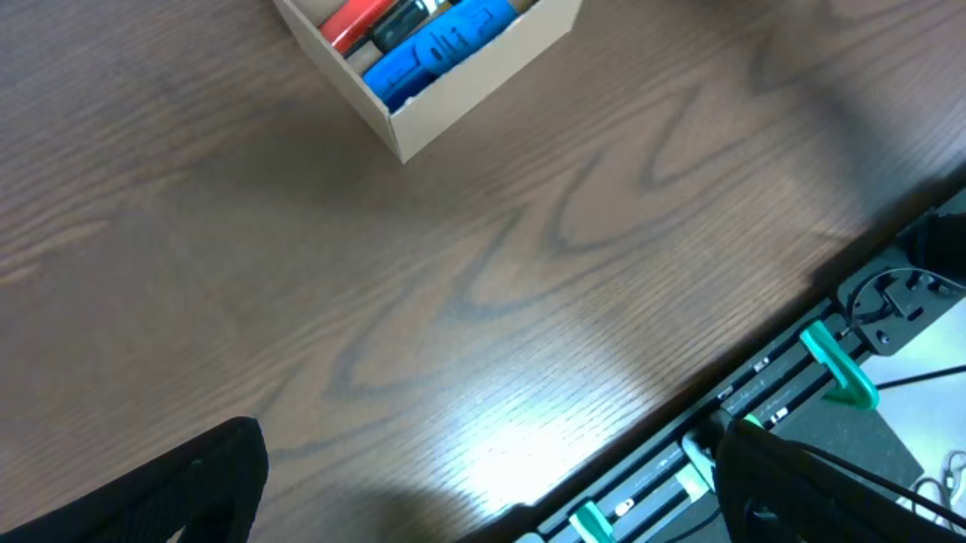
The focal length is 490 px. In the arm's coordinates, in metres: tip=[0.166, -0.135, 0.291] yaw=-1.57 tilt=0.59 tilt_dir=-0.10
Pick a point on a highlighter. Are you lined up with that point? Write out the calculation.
Highlighter: at (450, 38)
Going straight down, the gripper lands at: (458, 362)
Error right in the picture ≈ -0.012 m
Error up in the picture ≈ 0.256 m
Picture right, in the arm's axes = (cos(yaw), sin(yaw)) = (cos(-1.57), sin(-1.57)) = (0.001, -1.000)
Picture up, in the arm's axes = (-sin(yaw), cos(yaw)) = (1.000, 0.001)
Move = error right * picture right + error up * picture up = -0.012 * (0.001, -1.000) + 0.256 * (1.000, 0.001) = (0.256, 0.012) m
New position = tip + move = (0.166, -0.135) + (0.256, 0.012) = (0.422, -0.123) m
Length of the move = sqrt(0.256^2 + 0.012^2) = 0.256 m
Lined up (within 0.02 m)? 0.256 >= 0.02, so no
